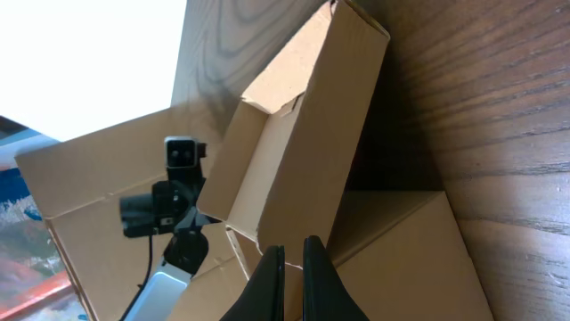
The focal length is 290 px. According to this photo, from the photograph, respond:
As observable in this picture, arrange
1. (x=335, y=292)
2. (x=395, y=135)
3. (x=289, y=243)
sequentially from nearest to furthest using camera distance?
(x=335, y=292) < (x=289, y=243) < (x=395, y=135)

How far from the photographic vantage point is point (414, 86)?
163 mm

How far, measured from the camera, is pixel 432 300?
160mm

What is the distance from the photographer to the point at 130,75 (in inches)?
24.97

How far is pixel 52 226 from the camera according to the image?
89.3 cm

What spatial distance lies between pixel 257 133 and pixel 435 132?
0.183 meters

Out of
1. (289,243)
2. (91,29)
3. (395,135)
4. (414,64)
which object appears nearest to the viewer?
(289,243)

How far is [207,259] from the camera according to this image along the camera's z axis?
3.507 feet

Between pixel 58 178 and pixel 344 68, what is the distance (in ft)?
3.513

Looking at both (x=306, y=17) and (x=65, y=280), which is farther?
(x=65, y=280)

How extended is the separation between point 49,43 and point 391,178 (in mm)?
489

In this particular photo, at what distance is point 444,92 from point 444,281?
0.107m

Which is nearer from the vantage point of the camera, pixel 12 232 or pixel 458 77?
pixel 458 77

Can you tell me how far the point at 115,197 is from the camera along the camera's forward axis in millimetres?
962

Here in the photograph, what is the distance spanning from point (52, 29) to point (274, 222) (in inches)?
17.55

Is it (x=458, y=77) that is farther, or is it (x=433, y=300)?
(x=433, y=300)

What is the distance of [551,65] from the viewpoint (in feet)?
0.359

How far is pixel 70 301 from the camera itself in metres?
0.903

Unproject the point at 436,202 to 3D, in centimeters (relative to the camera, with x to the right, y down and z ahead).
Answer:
(9.0, 2.6, 16.8)

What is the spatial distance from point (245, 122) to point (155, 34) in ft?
1.071

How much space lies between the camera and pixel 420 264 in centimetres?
15.9

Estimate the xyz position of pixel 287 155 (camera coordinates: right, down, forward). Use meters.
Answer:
(0.002, -0.002, 0.127)

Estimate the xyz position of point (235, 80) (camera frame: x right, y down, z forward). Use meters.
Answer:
(-0.064, -0.107, 0.394)
